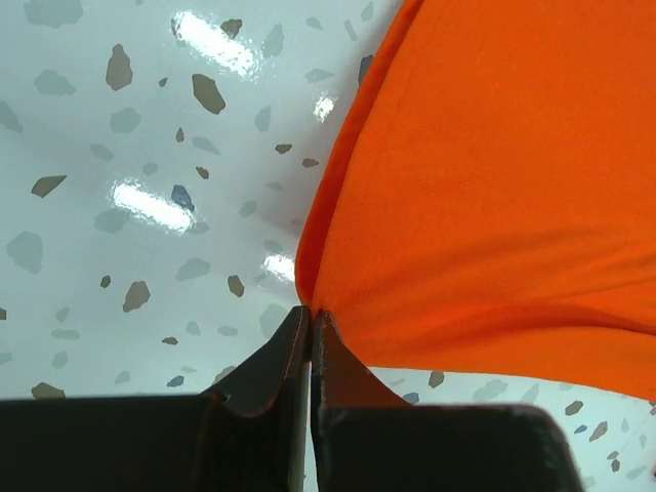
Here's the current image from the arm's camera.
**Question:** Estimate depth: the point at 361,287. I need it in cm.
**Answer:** About 23.4 centimeters.

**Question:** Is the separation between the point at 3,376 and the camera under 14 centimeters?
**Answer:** No.

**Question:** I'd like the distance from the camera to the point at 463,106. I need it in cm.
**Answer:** About 21.8 centimeters.

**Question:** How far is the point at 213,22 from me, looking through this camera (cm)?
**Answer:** About 19.5 centimeters.

